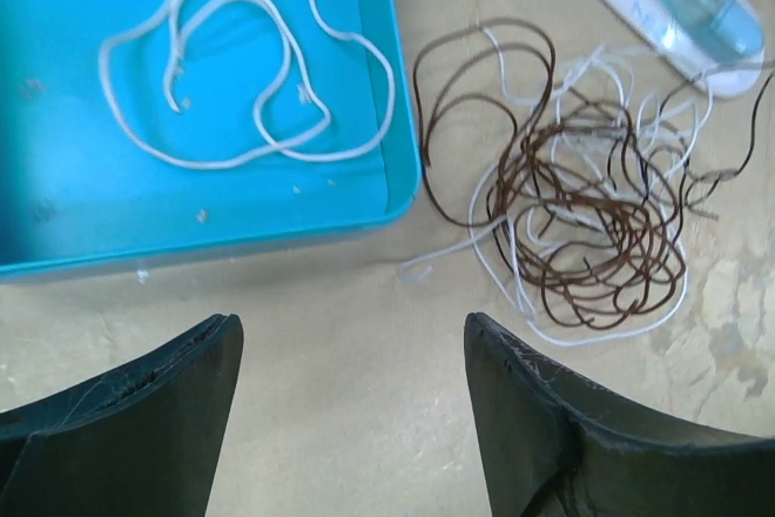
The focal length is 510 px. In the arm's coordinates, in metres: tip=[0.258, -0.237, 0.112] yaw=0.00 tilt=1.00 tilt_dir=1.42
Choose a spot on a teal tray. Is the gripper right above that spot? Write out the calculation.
Teal tray: pixel (22, 193)
Spot straight below the gripper: (315, 322)
Gap right in the image ≈ -0.129 m
Gap up in the image ≈ 0.055 m
Image right, in the arm's axes = (cos(yaw), sin(yaw)) = (cos(0.00), sin(0.00)) = (1.000, 0.000)
Image up, in the arm's axes = (-sin(yaw), cos(yaw)) = (0.000, 1.000)
Move = gap right * image right + gap up * image up = -0.129 * (1.000, 0.000) + 0.055 * (0.000, 1.000) = (-0.129, 0.055) m
Goal = tip + move = (0.258, -0.237) + (-0.129, 0.055) = (0.129, -0.182) m
Distance to move = sqrt((-0.129)^2 + 0.055^2) = 0.140 m
Lined up (within 0.02 m)? 0.140 >= 0.02, so no
